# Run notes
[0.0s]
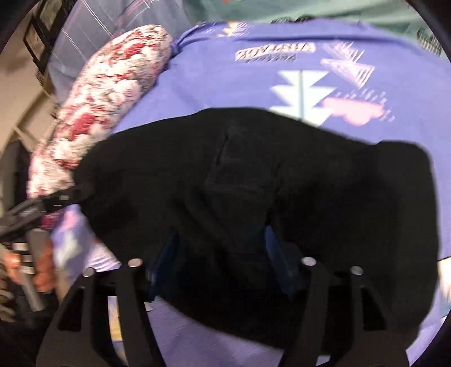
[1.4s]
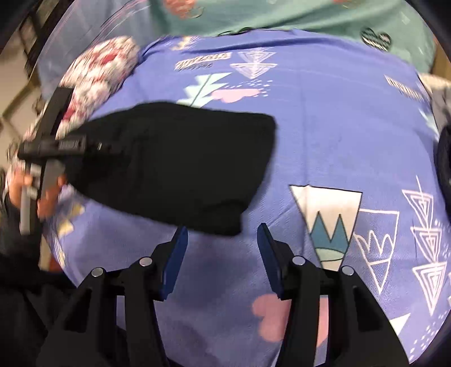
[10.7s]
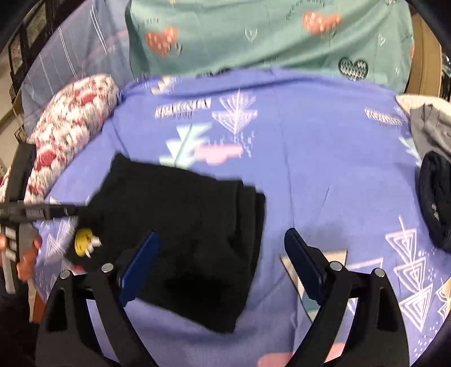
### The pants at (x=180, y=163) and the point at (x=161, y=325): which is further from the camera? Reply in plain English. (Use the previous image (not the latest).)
The pants at (x=180, y=163), it's more distant.

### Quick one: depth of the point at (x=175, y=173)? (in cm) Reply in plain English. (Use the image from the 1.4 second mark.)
Approximately 19.5 centimetres.

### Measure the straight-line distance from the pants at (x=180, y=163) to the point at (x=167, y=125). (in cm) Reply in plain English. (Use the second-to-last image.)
About 8.5 centimetres.

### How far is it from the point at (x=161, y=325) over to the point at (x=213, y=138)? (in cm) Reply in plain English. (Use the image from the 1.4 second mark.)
Straight line: 21.6 centimetres.

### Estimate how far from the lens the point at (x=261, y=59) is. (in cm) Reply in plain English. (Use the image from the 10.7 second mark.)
Maybe 48.7 centimetres.

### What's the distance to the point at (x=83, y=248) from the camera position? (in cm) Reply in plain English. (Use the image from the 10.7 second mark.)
The camera is 16.7 centimetres from the point at (x=83, y=248).

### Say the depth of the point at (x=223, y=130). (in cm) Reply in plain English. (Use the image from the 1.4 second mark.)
Somewhere near 22.0 centimetres.

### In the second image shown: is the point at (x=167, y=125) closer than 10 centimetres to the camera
No.

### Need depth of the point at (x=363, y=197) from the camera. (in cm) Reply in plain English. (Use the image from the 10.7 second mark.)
I'd estimate 20.7 centimetres.

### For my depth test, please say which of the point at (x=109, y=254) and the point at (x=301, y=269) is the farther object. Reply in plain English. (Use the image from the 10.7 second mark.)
That's the point at (x=109, y=254).

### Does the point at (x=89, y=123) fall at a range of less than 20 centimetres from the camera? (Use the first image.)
No.

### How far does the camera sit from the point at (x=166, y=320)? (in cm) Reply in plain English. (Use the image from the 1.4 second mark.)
Estimated at 11.2 centimetres.

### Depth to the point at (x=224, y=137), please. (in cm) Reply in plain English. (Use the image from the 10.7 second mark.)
The point at (x=224, y=137) sits about 34.4 centimetres away.

